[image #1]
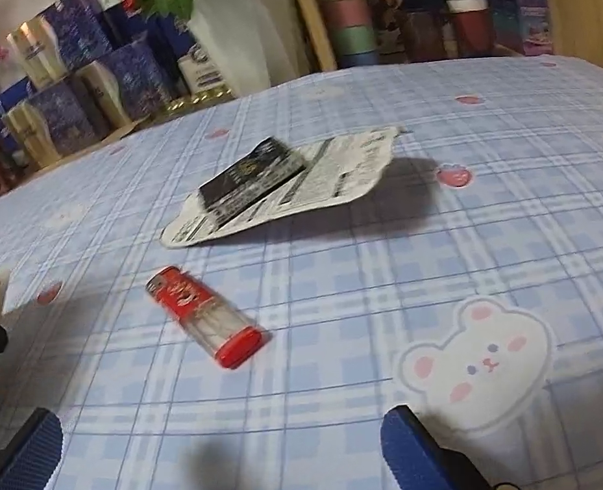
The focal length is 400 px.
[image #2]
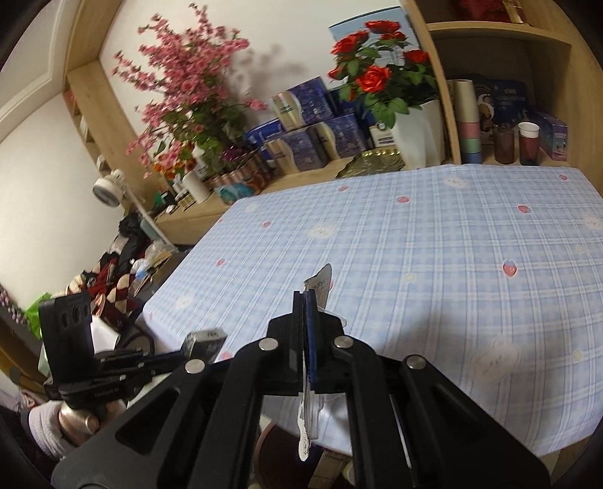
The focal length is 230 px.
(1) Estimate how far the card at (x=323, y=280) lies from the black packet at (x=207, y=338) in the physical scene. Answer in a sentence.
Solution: The direct distance between the black packet at (x=207, y=338) and the card at (x=323, y=280) works out to 13.5 cm.
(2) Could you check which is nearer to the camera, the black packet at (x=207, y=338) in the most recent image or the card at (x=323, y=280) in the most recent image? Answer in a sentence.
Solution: Looking at the black packet at (x=207, y=338) in the most recent image and the card at (x=323, y=280) in the most recent image, the camera sits closer to the card.
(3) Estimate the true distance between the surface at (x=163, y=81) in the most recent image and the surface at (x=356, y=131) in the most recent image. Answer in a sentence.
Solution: The real-world distance between the surface at (x=163, y=81) in the most recent image and the surface at (x=356, y=131) in the most recent image is approximately 87.1 cm.
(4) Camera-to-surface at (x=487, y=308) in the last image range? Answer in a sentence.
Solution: From where the picture was taken, the surface at (x=487, y=308) in the last image is about 21.4 cm away.
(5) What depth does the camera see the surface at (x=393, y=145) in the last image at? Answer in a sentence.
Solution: The depth of the surface at (x=393, y=145) in the last image is 75.4 cm.
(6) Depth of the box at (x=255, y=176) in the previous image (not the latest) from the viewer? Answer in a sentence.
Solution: Measured from the camera, the box at (x=255, y=176) in the previous image (not the latest) is 23.0 cm away.
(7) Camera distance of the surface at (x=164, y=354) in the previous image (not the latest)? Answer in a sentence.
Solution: The distance from the camera to the surface at (x=164, y=354) in the previous image (not the latest) is 17.7 cm.
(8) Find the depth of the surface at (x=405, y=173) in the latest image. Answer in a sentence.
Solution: The distance between the camera and the surface at (x=405, y=173) in the latest image comes out to 52.9 cm.
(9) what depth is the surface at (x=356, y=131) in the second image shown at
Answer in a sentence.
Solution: The depth of the surface at (x=356, y=131) in the second image shown is 73.5 cm.
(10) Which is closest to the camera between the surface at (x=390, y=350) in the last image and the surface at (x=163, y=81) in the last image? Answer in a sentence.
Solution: From the camera's viewpoint, the closer of the surface at (x=390, y=350) in the last image and the surface at (x=163, y=81) in the last image is the surface at (x=390, y=350) in the last image.
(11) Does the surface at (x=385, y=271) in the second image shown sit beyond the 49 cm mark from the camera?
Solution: no
